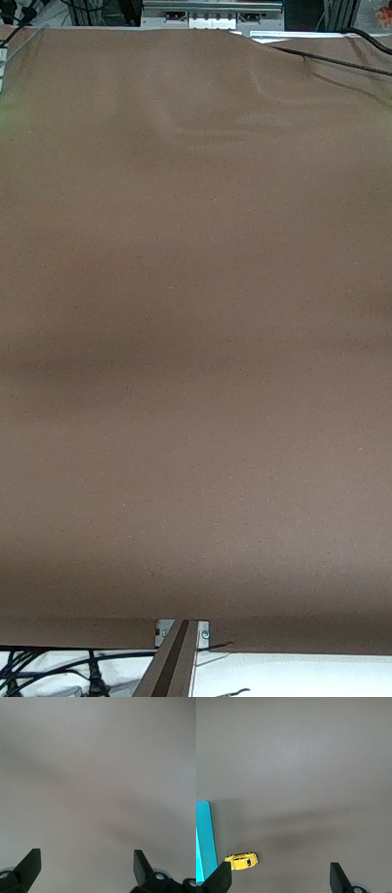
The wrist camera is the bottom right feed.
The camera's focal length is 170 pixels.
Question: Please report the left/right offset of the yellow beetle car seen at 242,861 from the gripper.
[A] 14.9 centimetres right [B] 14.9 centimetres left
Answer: [B]

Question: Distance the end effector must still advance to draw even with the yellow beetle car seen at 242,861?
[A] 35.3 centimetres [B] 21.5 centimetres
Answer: [A]

